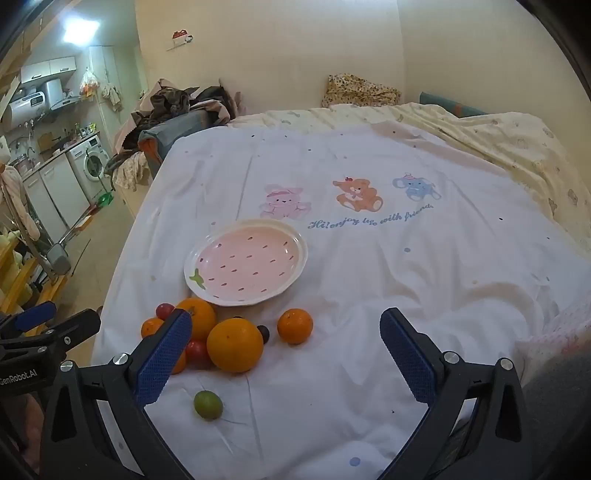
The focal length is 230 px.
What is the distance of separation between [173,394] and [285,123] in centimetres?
106.2

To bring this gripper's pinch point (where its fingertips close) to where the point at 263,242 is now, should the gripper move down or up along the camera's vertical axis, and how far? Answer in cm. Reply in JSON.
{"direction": "up", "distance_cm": 4.2}

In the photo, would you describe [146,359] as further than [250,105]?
No

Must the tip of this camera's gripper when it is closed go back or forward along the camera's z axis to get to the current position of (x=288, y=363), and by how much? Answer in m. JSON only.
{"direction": "forward", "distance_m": 0.101}

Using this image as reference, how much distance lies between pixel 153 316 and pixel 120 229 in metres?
1.698

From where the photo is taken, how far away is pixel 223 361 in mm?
216

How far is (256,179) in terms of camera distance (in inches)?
22.82

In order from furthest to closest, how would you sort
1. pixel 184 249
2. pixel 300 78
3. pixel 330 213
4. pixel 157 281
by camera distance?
1. pixel 300 78
2. pixel 330 213
3. pixel 184 249
4. pixel 157 281

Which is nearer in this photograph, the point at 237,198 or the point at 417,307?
the point at 417,307

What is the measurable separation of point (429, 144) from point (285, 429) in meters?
0.911

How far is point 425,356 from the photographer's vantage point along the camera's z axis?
65 mm

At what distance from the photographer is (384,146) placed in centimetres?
70.4

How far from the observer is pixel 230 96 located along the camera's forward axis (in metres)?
1.240

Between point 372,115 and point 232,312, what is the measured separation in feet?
3.915

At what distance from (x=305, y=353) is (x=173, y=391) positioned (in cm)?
16.4

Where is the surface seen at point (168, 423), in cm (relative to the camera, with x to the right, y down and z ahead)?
(-13.1, 19.7, 16.8)

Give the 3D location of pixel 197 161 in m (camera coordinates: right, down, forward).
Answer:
(-0.272, -0.255, 0.620)

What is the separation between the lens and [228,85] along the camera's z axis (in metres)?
1.298

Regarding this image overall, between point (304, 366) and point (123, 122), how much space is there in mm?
3633

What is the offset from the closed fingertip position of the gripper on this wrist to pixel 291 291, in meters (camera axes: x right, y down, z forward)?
(0.006, 0.028, 0.189)

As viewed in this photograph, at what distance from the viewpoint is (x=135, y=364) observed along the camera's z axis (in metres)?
0.060

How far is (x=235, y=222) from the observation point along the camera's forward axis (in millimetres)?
458

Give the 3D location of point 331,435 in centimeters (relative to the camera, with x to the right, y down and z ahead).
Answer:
(4.4, 18.5, 16.1)

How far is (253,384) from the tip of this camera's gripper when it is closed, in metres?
0.145

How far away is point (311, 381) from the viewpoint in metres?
0.205

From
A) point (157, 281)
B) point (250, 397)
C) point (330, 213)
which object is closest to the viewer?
point (250, 397)

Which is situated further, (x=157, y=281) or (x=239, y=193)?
(x=239, y=193)
